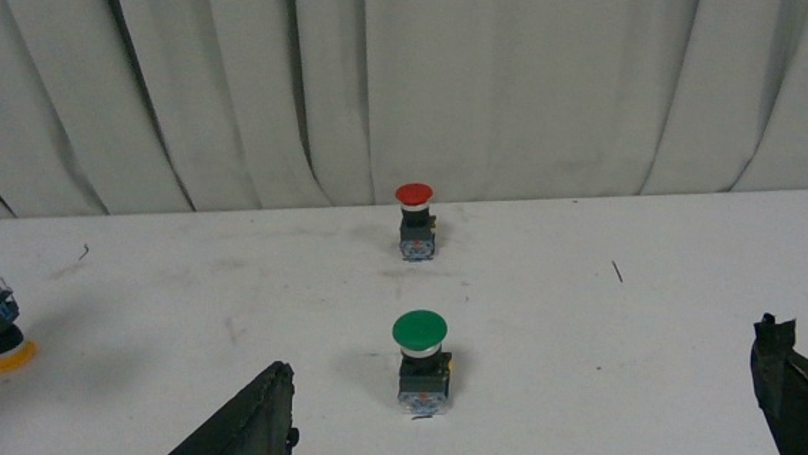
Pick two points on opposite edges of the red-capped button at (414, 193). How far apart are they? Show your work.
Physical span ≈ 3.7 cm
Edges: (397, 197), (432, 190)
Span in pixels = √((432 - 397)² + (197 - 190)²) = 36 px
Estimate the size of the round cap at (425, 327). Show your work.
Physical span ≈ 3.5 cm
Edges: (401, 346), (440, 317)
Span in pixels = √((440 - 401)² + (346 - 317)²) = 49 px
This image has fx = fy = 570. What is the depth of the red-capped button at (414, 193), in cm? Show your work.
Distance = focal length × physical span / span in pixels = 570 × 3.7 / 36 = 58.6 cm
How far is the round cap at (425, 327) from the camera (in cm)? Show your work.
Distance = focal length × physical span / span in pixels = 570 × 3.5 / 49 = 40.7 cm
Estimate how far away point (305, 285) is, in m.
0.58
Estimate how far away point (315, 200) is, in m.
0.71
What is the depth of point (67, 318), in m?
0.55
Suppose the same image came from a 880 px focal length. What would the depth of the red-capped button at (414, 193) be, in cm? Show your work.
Distance = focal length × physical span / span in pixels = 880 × 3.7 / 36 = 90.4 cm
